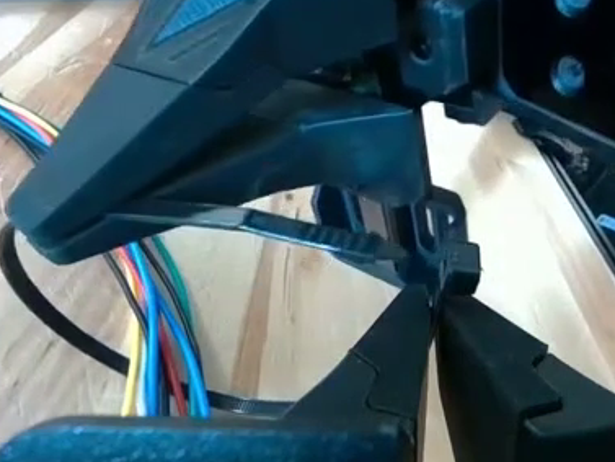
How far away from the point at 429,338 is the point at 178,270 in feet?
0.455

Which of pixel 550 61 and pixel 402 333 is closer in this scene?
pixel 402 333

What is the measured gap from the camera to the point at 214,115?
9.8 cm

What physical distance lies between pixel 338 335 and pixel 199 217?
0.116 metres

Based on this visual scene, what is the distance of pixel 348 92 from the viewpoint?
0.122m

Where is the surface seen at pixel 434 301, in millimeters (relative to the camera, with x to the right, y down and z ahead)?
(23, 13, 95)

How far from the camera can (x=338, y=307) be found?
0.714ft

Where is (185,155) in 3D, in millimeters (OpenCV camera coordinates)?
(-22, -14, 99)

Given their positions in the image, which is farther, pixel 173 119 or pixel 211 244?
pixel 211 244

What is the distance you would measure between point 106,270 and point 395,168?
11.5 cm

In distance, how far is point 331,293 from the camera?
222 millimetres

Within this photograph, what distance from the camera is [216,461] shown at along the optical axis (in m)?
0.036

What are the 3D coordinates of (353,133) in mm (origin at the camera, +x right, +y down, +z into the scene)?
(10, -22, 116)

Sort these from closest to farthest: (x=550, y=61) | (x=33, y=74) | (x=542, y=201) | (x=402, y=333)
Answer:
(x=402, y=333) → (x=550, y=61) → (x=33, y=74) → (x=542, y=201)

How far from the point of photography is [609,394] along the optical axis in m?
0.059

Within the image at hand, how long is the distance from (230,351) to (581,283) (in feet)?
0.761

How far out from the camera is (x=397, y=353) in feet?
0.235

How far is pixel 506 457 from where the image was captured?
6.1 centimetres

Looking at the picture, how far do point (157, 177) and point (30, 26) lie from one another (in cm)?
24.8

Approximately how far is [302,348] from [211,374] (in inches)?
1.40

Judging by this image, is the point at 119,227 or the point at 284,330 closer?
the point at 119,227

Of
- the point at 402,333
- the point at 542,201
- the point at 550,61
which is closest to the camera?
the point at 402,333

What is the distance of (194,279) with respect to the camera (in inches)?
7.93
